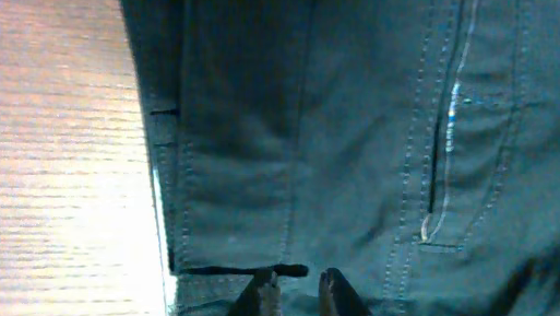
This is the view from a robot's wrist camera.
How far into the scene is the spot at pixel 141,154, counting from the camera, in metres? 0.144 m
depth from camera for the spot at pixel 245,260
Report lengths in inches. 6.2 in
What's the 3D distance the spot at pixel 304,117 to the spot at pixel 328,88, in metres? 0.015 m
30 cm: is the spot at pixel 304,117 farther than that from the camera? no
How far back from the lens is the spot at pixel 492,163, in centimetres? 16.0 cm
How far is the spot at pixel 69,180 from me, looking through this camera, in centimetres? 14.3 cm
